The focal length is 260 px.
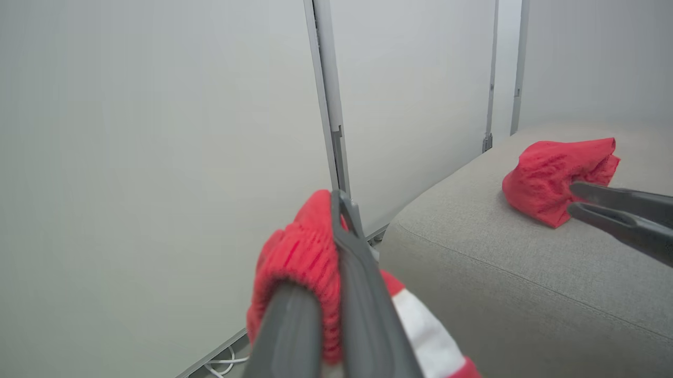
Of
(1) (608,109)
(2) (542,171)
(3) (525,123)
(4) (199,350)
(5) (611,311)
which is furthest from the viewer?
(3) (525,123)

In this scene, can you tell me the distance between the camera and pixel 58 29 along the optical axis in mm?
342

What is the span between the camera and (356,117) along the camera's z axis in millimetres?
780

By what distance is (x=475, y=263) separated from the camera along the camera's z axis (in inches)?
16.18

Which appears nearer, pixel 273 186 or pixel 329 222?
pixel 329 222

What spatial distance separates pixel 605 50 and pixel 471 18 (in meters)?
0.552

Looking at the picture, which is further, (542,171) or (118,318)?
(118,318)

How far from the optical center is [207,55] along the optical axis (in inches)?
19.00

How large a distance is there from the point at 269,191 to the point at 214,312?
0.314 m

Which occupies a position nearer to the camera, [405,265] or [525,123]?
[405,265]

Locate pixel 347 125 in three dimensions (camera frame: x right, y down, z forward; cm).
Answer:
(3.2, -16.4, 76.2)

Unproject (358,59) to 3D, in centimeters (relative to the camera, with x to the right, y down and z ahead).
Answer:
(6.3, -35.2, 73.6)

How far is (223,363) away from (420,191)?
3.066ft

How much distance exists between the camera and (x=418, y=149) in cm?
105.0

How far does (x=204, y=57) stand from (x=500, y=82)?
1.488m

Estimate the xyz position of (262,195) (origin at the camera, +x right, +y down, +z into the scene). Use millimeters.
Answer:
(-180, 35, 624)

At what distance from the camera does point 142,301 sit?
488 mm

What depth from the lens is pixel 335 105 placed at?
72.2 centimetres

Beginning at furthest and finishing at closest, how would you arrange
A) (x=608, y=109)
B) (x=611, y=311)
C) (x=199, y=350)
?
(x=608, y=109)
(x=199, y=350)
(x=611, y=311)

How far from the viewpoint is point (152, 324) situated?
51.0 cm

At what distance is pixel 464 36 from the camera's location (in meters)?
1.099

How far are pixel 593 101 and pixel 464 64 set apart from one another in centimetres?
58.3

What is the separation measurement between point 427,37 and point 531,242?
82.3 centimetres
